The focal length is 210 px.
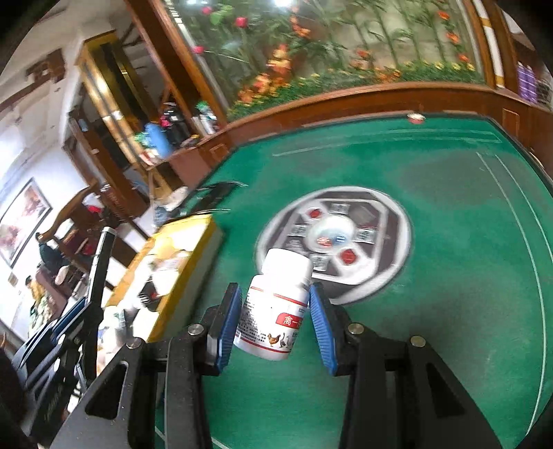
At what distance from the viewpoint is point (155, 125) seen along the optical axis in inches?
56.81

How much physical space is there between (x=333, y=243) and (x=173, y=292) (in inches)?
7.66

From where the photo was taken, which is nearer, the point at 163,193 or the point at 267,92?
the point at 267,92

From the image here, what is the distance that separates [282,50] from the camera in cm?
86.4

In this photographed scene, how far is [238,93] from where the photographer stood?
1193mm

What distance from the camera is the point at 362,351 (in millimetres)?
62

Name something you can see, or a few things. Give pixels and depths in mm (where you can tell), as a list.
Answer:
- white pill bottle [277, 304]: 103 mm
- box [194, 263]: 262 mm
- green table [449, 328]

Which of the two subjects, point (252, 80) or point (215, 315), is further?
point (252, 80)

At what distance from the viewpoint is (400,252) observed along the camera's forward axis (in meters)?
0.190

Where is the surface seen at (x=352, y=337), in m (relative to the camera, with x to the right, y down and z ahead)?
(0.029, 0.040, 0.070)

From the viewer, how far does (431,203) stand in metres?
0.213

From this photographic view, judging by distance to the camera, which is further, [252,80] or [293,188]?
[252,80]

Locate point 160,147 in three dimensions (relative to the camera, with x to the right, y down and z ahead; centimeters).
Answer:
(-100.1, -72.8, 153.2)

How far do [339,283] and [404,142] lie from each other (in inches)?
12.72

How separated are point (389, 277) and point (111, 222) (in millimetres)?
4203

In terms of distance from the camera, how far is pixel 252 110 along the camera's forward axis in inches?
48.10

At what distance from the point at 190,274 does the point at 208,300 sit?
1.59 inches

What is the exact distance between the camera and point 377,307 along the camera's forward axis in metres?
0.164
